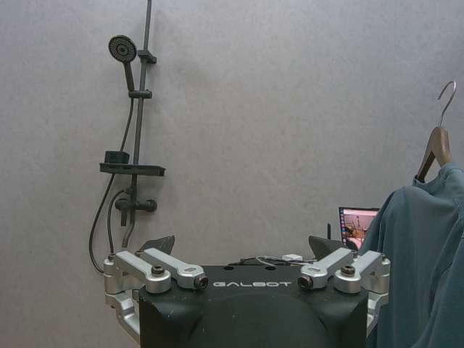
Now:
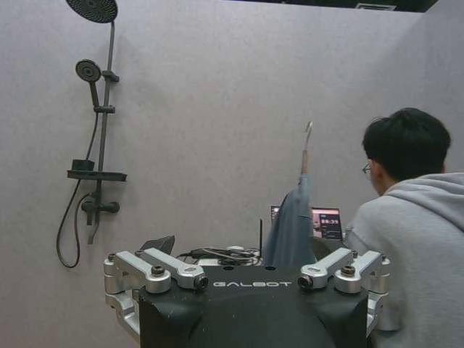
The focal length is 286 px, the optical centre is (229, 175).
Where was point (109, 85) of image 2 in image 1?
[145, 67]
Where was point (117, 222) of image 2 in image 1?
[154, 223]
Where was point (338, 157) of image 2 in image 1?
[420, 147]
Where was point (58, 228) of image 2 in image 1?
[91, 228]
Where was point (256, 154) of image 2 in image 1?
[316, 144]
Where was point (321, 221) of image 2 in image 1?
hidden
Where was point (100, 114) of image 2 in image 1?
[135, 100]
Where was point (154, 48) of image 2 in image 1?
[196, 23]
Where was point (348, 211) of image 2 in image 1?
hidden
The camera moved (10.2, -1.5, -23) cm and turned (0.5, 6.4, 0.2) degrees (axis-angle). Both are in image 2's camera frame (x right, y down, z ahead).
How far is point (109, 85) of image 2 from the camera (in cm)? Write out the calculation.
Same point in image 1: (145, 67)
Lens distortion: small
Corrected for the turn = (145, 67) rotated by (-0.5, -6.4, -0.2) degrees = (109, 66)
Parallax in y = 66 - 85 = -19 px
Pixels from centre = 66 - 175 = -109 px
Depth = (focal length · move down - pixels from centre · move ahead) / parallax = (286 · (-1.5) - (-109) · (-23)) / (-19) = (-429 - 2507) / (-19) = -2936 / (-19) = 154.5 cm
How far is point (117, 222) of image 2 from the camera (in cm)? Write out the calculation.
Same point in image 1: (154, 223)
Lens distortion: small
Corrected for the turn = (154, 223) rotated by (-0.5, -6.4, -0.2) degrees = (119, 228)
Parallax in y = 228 - 222 = 6 px, too small to triangulate
Depth ≈ 151.2 cm
